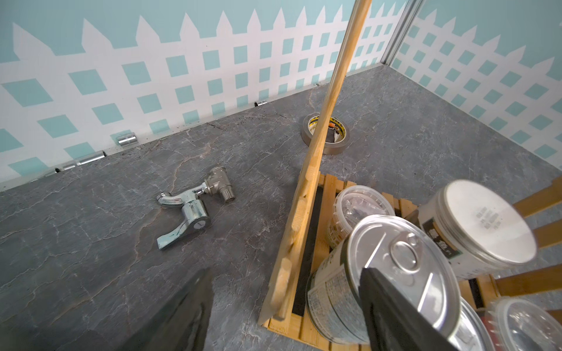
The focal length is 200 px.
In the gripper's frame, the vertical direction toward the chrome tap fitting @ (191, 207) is down.
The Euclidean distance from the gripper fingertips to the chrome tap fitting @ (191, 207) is 19 centimeters.
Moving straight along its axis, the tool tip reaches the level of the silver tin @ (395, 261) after 3 centimeters.
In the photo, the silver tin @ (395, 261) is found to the right of the gripper.
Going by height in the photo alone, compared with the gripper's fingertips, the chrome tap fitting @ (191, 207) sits higher.
